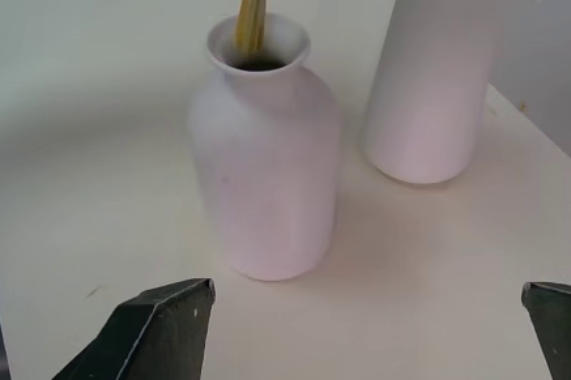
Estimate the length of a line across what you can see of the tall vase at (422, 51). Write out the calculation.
Actual size ≈ 6.8 cm
Opposite edges: (384, 43), (492, 66)
Apparent size = √((492 - 384)² + (66 - 43)²) = 110 px
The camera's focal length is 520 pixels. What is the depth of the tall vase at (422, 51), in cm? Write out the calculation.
Distance from the camera = focal length · actual size / apparent size = 520 · 6.8 / 110 = 32.1 cm
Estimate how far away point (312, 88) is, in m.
0.243
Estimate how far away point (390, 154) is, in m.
0.356
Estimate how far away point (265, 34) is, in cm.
23.8
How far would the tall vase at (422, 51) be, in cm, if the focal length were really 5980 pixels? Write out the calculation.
Distance from the camera = focal length · actual size / apparent size = 5980 · 6.8 / 110 = 369.7 cm
